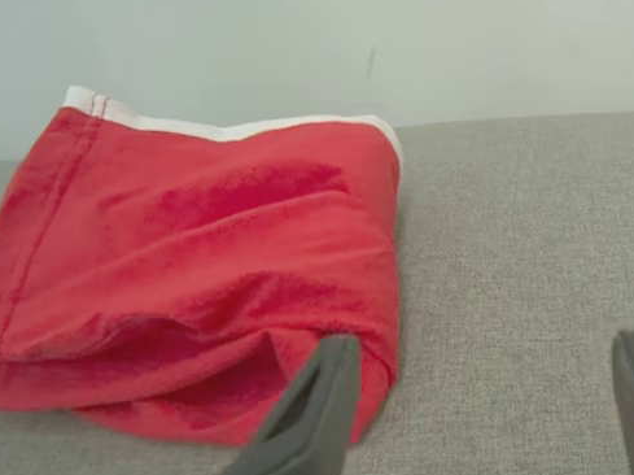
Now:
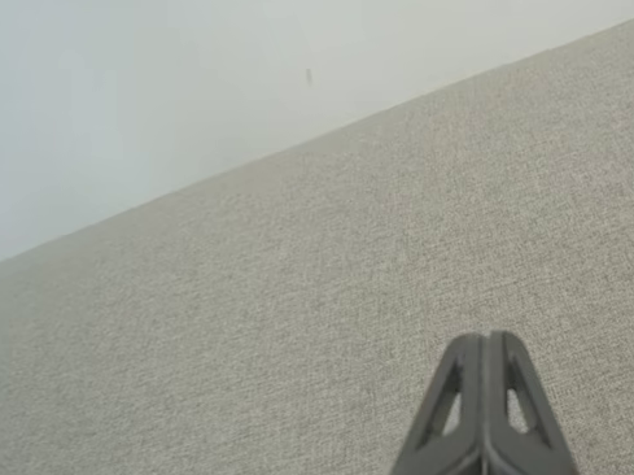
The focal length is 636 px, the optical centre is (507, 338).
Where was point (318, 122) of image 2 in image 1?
[367, 109]
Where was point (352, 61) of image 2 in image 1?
[417, 62]
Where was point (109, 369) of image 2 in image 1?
hidden
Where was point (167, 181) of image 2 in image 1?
[202, 122]
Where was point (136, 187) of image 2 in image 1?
[169, 119]
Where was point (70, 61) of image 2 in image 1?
out of view
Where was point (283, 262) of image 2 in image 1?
hidden
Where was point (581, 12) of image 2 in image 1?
out of view
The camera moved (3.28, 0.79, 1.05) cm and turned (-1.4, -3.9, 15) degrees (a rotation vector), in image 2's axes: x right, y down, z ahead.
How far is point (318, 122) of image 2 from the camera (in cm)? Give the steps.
Match in image 1: (367, 109)
Lens distortion: small
With the camera's turn undone = (367, 109) rotated by (1.4, 3.9, -15) degrees = (355, 133)
Disparity in x = 355 - 318 = 37 px
Pixels from centre = 355 - 507 = -152 px
Depth = (focal length · move right - pixels from centre · move ahead) / disparity = (636 · 3.28 - (-152) · 1.05) / 37 = (2086.08 - (-159.6)) / 37 = 2245.68 / 37 = 60.7 cm
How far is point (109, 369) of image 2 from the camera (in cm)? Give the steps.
Match in image 1: hidden, so can't triangulate
Estimated depth ≈ 27.6 cm
